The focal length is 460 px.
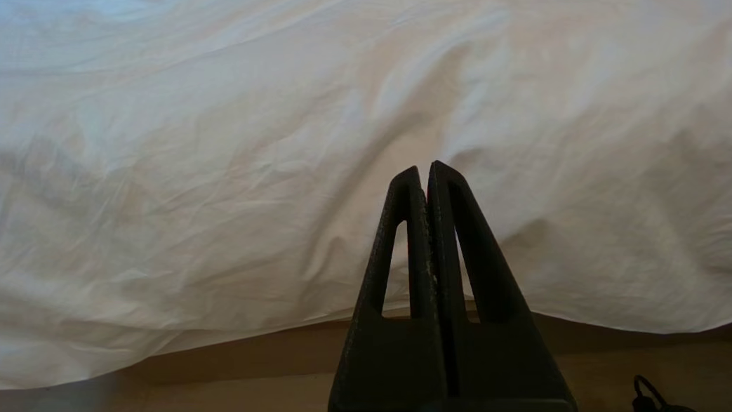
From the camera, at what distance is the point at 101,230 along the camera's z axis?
0.403 m

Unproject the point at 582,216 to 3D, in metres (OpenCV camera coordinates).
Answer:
(0.175, 0.008, 0.363)

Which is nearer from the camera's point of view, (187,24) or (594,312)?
(594,312)

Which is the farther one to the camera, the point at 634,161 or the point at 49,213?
the point at 49,213

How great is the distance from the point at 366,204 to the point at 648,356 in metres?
0.685

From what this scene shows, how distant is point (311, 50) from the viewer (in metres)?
0.407

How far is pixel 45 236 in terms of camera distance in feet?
1.335

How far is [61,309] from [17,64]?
25.4 centimetres

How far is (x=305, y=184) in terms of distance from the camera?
37.8 cm

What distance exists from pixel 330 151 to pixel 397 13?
0.547 feet

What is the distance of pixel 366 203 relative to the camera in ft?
1.271

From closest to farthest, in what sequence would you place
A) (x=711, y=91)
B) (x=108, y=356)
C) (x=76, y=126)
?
(x=711, y=91)
(x=76, y=126)
(x=108, y=356)

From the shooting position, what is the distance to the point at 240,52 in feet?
1.401

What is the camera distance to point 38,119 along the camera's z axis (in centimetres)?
40.7

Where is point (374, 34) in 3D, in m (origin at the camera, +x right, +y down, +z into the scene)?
(0.008, -0.153, 0.409)

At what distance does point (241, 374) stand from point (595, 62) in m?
0.747

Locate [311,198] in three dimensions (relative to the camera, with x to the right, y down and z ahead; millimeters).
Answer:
(-44, -7, 380)

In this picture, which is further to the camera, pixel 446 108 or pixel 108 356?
pixel 108 356

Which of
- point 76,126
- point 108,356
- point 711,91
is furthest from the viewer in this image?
point 108,356

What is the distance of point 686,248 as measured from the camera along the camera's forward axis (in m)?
0.394

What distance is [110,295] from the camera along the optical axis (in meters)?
0.420

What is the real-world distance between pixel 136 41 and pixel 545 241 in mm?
447

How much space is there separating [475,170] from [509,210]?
0.140ft
